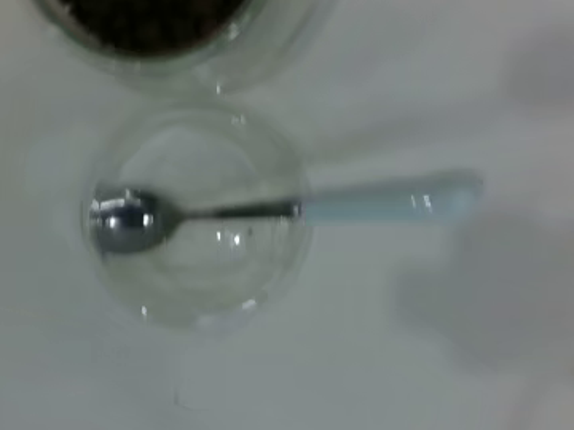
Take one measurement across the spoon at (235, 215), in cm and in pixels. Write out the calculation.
True size: about 15.0 cm
Edge pixels: (89, 223), (476, 203)
Apparent size = sqrt((476 - 89)^2 + (223 - 203)^2) = 388 px
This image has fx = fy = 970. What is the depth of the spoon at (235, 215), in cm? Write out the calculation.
Distance = focal length * true size / apparent size = 970 * 15.0 / 388 = 37.5 cm
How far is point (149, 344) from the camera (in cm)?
39.6
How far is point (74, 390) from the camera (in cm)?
40.7
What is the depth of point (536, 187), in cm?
35.1
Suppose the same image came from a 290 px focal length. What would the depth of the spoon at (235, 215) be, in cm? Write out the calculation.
Distance = focal length * true size / apparent size = 290 * 15.0 / 388 = 11.2 cm
